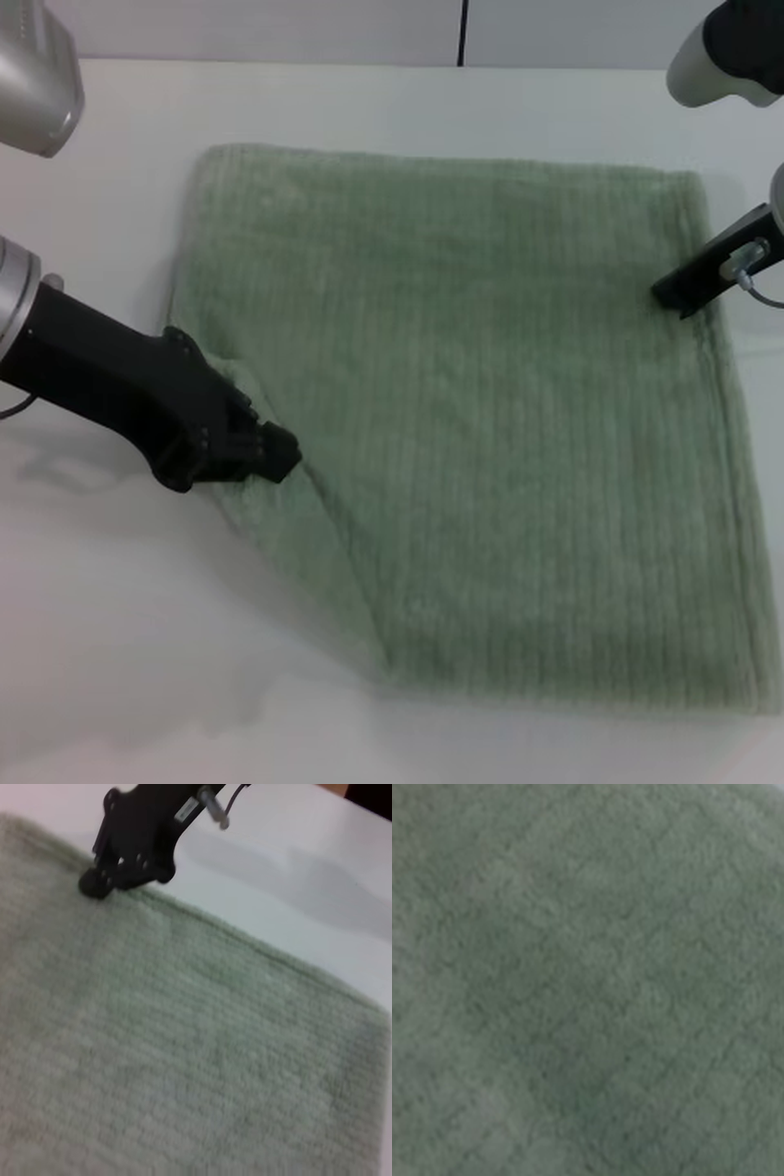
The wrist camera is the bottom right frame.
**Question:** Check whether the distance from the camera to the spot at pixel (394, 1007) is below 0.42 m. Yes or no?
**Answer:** Yes.

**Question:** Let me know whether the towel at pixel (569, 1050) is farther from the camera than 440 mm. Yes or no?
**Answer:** No.

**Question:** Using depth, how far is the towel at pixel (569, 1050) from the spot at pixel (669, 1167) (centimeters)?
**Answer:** 3.5

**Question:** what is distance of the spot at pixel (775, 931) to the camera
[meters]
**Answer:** 0.213

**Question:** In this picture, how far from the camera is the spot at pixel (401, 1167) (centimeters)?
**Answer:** 19.1

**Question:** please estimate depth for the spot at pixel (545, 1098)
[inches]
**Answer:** 7.7

